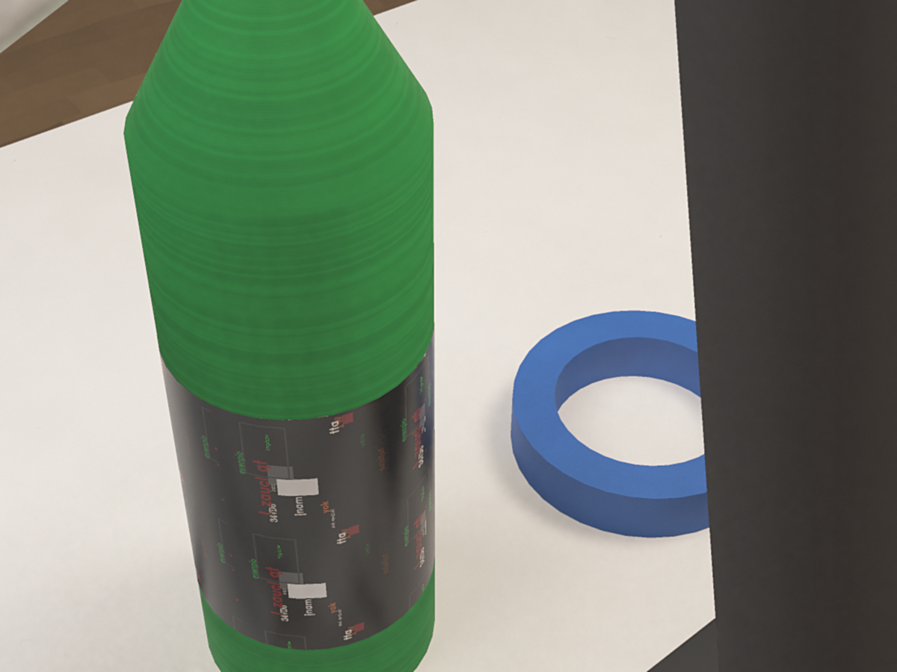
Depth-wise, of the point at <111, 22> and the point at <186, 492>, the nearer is the point at <186, 492>.
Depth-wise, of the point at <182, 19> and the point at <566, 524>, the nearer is the point at <182, 19>.
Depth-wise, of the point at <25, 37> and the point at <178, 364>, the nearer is the point at <178, 364>.
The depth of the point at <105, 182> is 808 millimetres.
